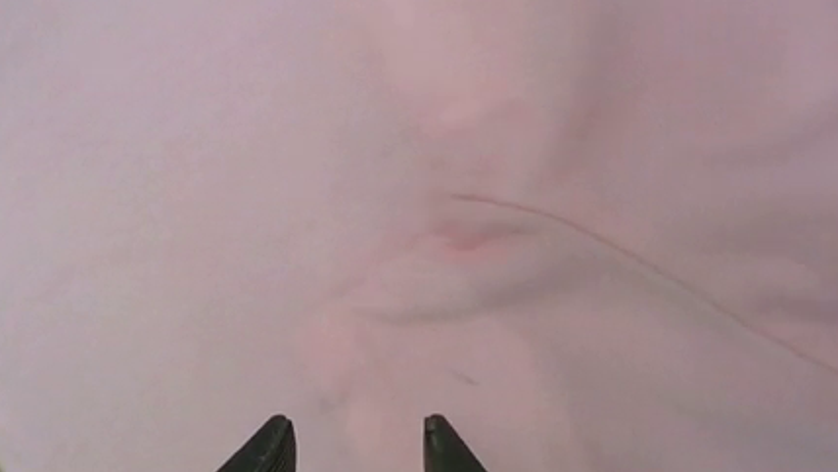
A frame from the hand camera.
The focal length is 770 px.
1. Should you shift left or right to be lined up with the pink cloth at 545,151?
Right
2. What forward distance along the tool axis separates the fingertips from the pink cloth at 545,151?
0.090 metres
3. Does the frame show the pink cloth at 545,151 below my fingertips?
No
